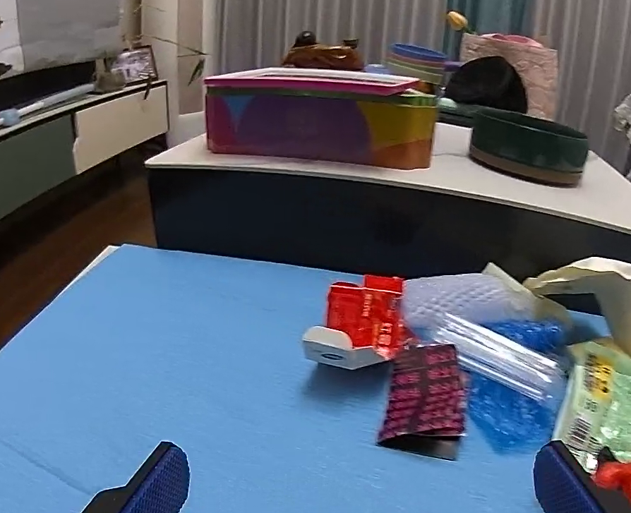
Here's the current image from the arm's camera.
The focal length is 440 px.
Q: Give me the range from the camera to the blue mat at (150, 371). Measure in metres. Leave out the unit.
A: 0.307
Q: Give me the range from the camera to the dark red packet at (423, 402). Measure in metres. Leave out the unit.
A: 0.262
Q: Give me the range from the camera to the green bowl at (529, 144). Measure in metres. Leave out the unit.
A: 0.404
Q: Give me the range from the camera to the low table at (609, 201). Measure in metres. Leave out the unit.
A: 0.398
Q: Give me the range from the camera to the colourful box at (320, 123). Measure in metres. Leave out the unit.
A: 0.415
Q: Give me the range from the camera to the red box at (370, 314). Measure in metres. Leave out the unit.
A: 0.332
